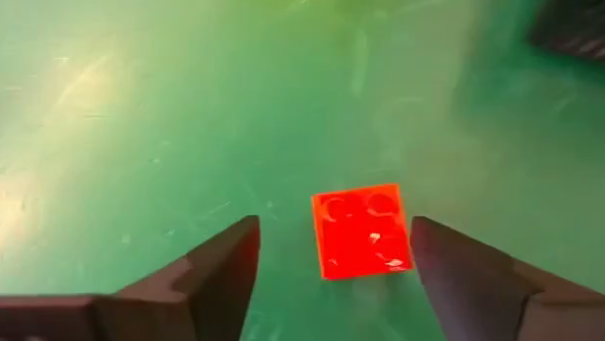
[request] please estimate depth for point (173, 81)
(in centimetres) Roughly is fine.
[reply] 18 centimetres.
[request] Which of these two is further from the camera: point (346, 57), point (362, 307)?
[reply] Point (346, 57).
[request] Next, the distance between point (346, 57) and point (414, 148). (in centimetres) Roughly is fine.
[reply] 6 centimetres.
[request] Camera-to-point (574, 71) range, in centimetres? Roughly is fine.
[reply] 15 centimetres.
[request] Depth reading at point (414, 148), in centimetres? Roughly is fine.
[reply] 15 centimetres.
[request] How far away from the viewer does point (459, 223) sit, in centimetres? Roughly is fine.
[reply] 14 centimetres.
